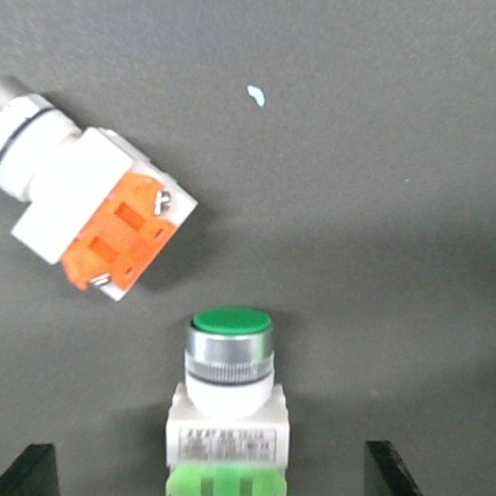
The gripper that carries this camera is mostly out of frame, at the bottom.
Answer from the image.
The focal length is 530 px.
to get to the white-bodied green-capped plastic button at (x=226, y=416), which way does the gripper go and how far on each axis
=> right 0 cm, up 2 cm, back 0 cm
